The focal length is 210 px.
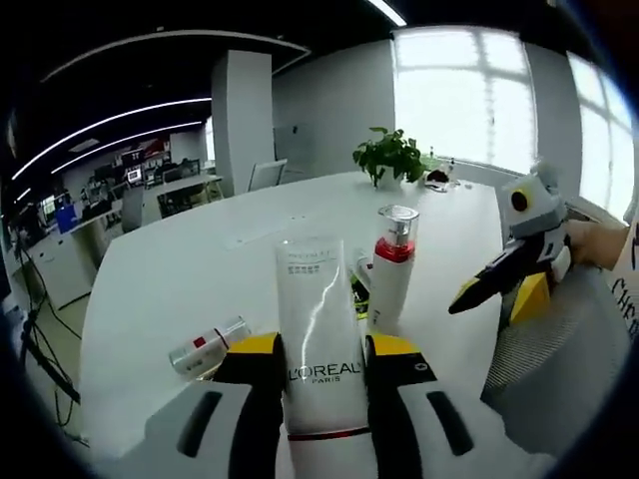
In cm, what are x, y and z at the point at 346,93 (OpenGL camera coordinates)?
(31.4, 200.8, -240.7)

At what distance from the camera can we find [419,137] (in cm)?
208.9

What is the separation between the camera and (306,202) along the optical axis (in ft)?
2.826

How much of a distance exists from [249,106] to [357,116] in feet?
4.864

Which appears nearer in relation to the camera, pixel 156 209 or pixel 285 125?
pixel 156 209

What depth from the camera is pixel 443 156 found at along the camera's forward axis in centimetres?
198.1

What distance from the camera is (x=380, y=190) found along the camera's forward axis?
3.414 feet

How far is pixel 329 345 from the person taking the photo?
93 millimetres

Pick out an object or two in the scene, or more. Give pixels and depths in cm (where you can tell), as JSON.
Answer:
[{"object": "potted plant", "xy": [389, 157], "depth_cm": 91.7}, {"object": "small clear bottle", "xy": [208, 346]}, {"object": "white pump bottle", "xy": [391, 267], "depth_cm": 21.0}, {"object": "white table", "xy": [180, 269], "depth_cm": 40.5}]

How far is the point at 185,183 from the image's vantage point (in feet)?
7.053

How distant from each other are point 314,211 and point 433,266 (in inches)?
18.18

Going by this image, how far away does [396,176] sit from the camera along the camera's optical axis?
960 mm

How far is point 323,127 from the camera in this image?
283.7 centimetres

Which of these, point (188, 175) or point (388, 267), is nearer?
point (388, 267)

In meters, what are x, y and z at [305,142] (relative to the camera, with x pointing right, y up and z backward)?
(-0.311, 1.559, -3.161)

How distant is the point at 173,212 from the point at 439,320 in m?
3.638

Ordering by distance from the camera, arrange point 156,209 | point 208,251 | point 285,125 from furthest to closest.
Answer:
point 285,125, point 156,209, point 208,251

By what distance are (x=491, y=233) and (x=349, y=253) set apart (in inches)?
19.62
